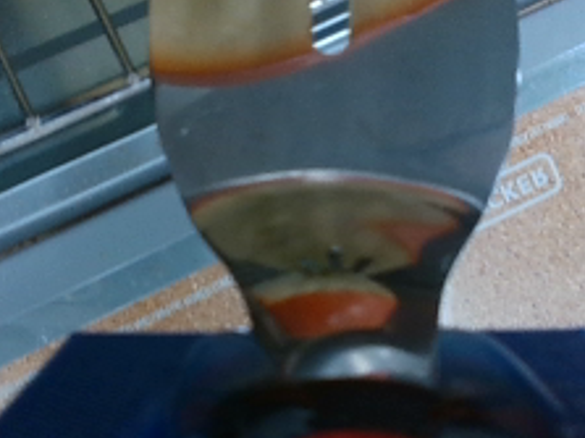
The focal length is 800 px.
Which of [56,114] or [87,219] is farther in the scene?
[87,219]

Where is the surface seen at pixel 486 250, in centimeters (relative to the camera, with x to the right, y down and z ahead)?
(6.5, 1.1, 27.2)

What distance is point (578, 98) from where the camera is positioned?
283 mm

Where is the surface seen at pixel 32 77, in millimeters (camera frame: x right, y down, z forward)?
(-56, -30, 171)

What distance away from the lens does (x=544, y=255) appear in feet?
0.897

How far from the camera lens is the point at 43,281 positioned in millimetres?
187

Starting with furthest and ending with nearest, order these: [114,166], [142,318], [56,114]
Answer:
1. [142,318]
2. [114,166]
3. [56,114]

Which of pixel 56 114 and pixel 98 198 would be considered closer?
pixel 56 114

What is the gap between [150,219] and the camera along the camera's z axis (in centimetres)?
19.1

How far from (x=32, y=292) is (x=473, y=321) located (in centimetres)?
14.6

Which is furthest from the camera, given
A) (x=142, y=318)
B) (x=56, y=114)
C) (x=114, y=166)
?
(x=142, y=318)

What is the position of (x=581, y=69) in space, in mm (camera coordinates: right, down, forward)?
(75, -39, 214)

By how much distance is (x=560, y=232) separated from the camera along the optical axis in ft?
0.903

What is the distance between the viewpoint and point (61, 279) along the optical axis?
0.187 metres

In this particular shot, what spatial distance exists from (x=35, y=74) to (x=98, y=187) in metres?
0.028

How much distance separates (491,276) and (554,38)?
0.091 meters

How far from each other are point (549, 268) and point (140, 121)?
15.8cm

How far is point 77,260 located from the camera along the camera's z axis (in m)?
0.188

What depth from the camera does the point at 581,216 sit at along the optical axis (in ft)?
0.908

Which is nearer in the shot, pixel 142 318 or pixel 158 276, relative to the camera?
pixel 158 276

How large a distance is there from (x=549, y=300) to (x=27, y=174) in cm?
17.7

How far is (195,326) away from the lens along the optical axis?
0.258 meters

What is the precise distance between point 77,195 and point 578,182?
0.177 m
